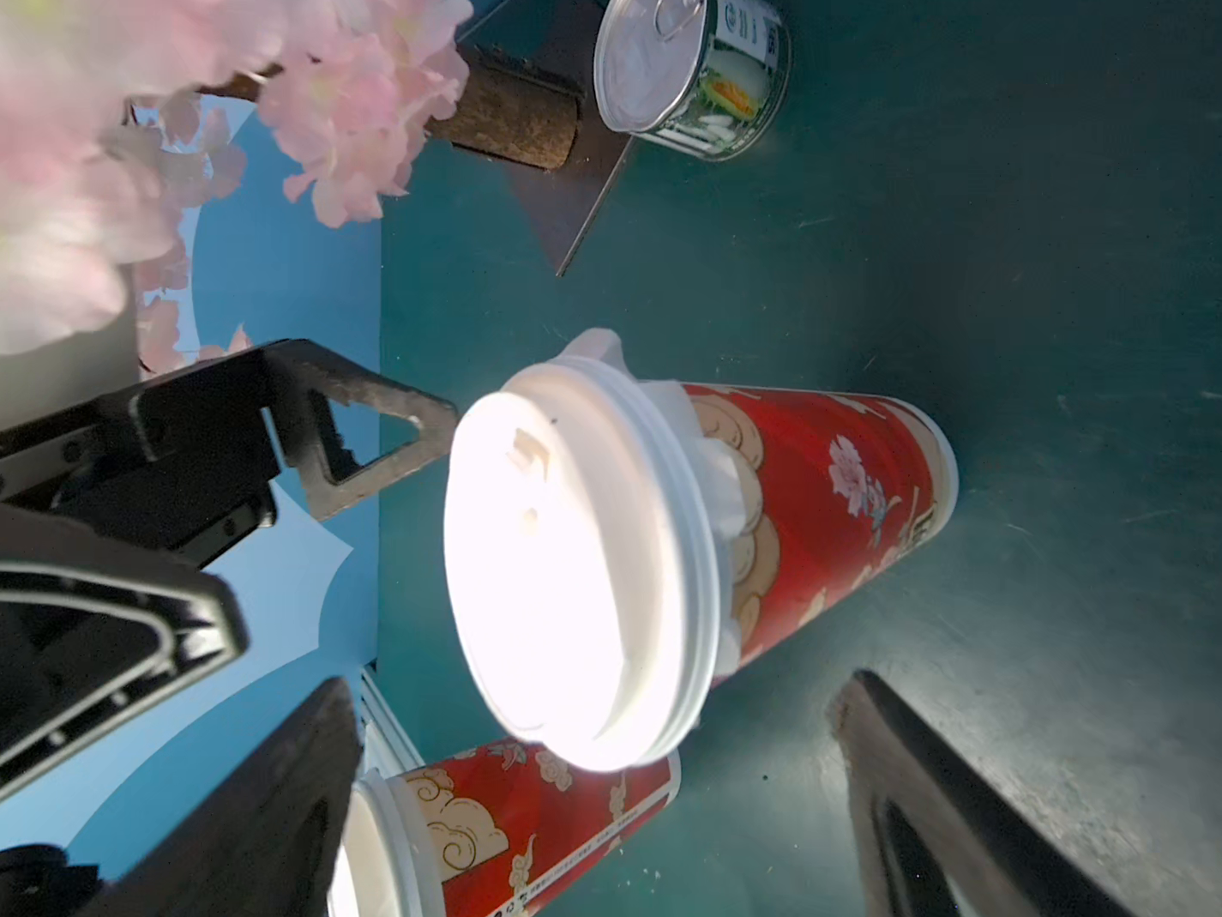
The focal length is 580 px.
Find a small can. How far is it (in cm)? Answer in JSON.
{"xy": [689, 43], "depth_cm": 25.3}
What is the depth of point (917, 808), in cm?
7.6
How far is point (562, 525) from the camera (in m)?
0.125
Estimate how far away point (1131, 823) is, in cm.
18.8
